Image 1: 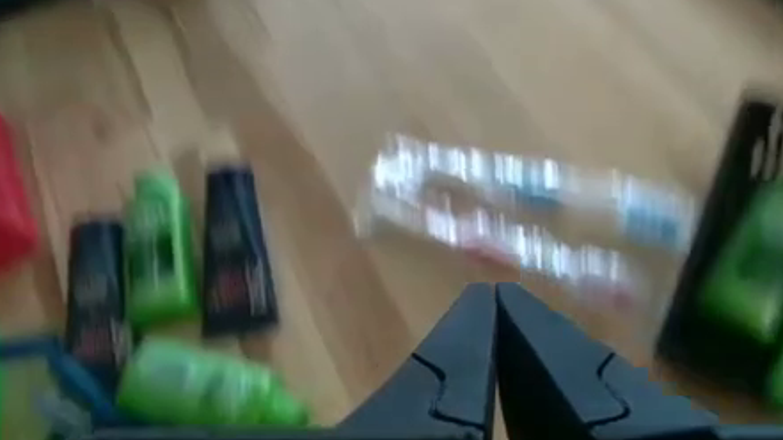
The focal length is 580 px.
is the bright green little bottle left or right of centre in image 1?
Left.
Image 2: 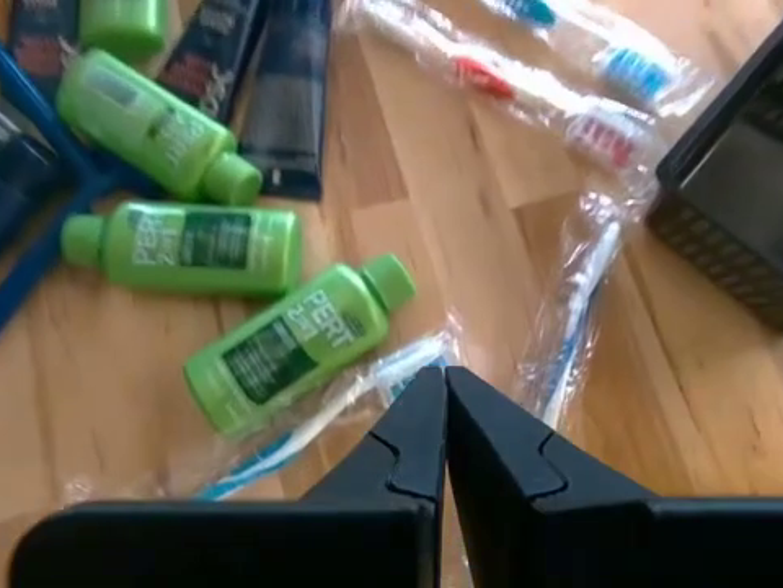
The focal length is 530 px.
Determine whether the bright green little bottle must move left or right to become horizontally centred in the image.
Right.
